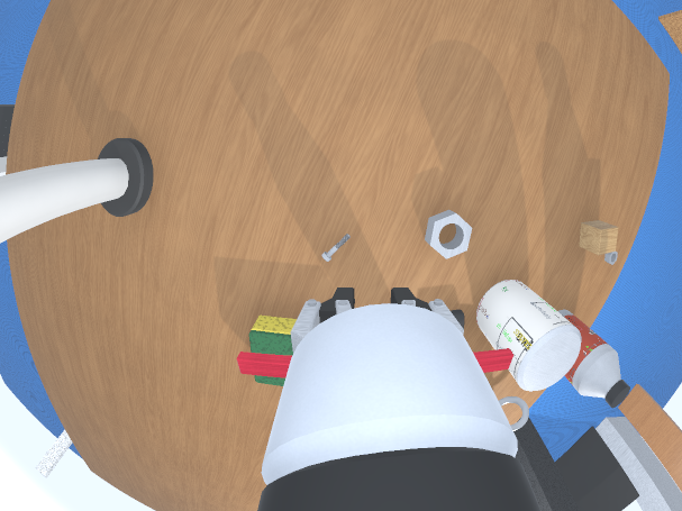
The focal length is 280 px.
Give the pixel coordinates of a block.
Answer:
(598, 237)

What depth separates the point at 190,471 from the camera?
453 mm

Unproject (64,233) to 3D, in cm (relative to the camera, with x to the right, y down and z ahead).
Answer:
(-41.9, -3.2, 27.9)

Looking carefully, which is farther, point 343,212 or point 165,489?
point 165,489

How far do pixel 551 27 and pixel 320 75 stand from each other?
28.0 centimetres

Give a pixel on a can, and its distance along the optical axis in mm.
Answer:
[528, 334], 195 mm

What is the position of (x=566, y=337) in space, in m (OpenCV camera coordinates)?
(0.190, 0.070, 0.176)

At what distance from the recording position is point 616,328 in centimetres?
101.7

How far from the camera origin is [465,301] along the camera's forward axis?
0.288m

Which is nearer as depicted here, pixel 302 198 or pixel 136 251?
pixel 302 198

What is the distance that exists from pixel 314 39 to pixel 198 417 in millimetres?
540

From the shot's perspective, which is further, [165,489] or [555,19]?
[165,489]

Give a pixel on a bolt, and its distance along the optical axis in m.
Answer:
(335, 248), 0.266 m

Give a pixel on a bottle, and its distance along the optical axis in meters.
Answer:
(596, 366), 0.194 meters

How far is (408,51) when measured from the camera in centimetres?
21.0

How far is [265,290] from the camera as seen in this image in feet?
0.953

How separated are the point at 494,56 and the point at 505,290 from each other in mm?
244

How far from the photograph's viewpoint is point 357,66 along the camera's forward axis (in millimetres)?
218

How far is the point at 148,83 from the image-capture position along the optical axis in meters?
0.220

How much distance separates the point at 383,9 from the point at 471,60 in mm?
99

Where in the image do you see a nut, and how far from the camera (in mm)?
(458, 238), 255 mm

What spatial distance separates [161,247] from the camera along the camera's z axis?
280 mm
